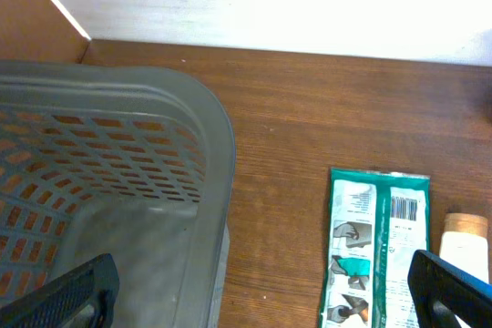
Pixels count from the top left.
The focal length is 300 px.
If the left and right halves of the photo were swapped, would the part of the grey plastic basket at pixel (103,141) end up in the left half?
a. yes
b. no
b.
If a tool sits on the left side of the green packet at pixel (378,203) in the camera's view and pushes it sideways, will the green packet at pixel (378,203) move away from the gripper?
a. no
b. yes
b.
